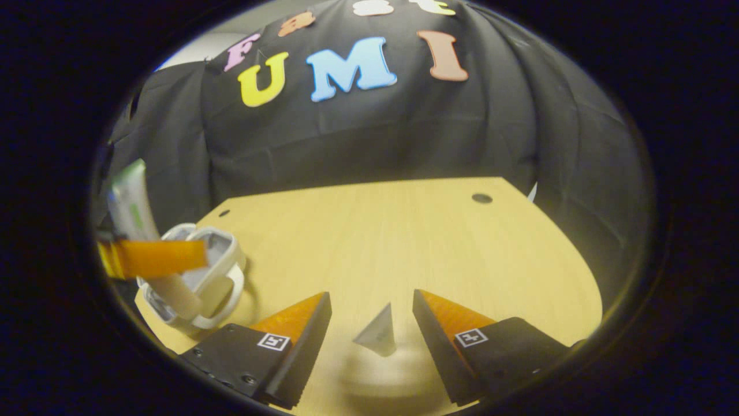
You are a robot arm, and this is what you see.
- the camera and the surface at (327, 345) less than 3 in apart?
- no
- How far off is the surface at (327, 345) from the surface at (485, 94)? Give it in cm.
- Somewhere around 79.7 cm.
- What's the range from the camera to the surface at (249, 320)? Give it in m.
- Estimated at 0.182 m.
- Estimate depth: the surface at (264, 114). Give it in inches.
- 22.0 in.
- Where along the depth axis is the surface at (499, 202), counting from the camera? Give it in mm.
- That's 356 mm.
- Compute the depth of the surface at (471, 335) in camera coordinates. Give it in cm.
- Roughly 6.0 cm from the viewpoint.
